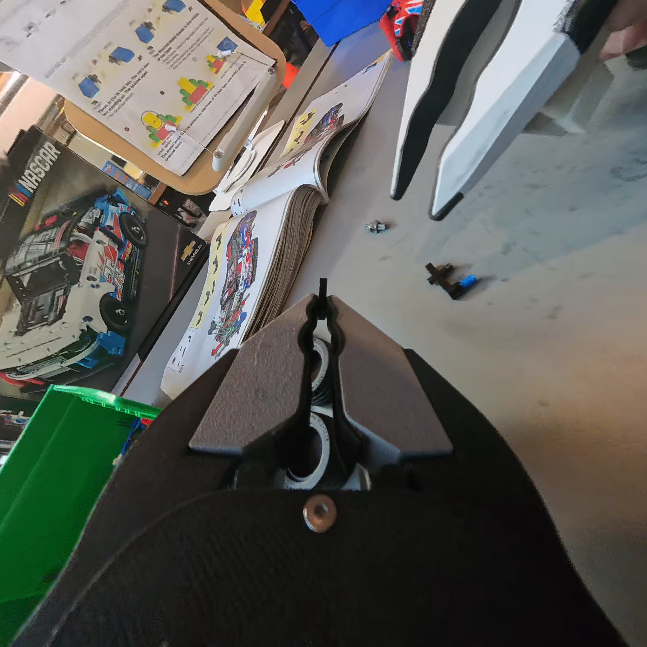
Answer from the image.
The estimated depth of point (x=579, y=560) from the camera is 8.9 cm.
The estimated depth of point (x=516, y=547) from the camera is 4.8 cm.
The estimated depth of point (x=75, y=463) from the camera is 31.5 cm.
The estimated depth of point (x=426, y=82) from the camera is 12.8 cm.
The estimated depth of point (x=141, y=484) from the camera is 5.8 cm.
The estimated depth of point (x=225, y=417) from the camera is 7.2 cm.
